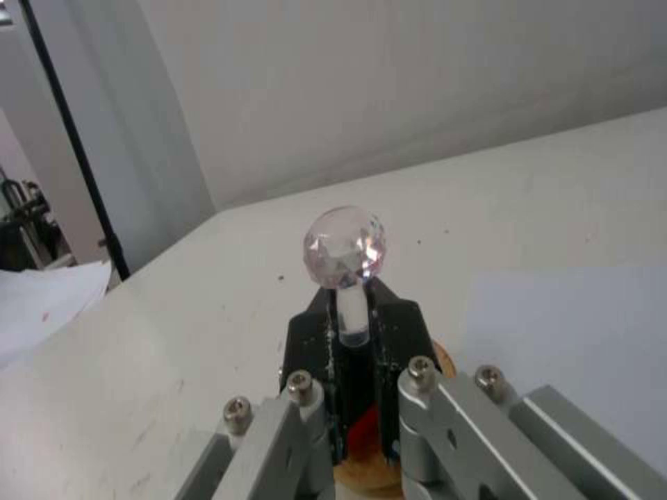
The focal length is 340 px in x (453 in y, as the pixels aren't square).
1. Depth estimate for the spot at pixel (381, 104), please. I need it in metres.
about 0.570 metres
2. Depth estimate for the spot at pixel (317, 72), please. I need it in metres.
about 0.592 metres
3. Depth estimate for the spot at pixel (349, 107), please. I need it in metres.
about 0.590 metres
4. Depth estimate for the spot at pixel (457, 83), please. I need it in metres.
about 0.513 metres
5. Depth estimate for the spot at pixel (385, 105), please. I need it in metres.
about 0.568 metres
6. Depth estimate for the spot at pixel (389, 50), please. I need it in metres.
about 0.536 metres
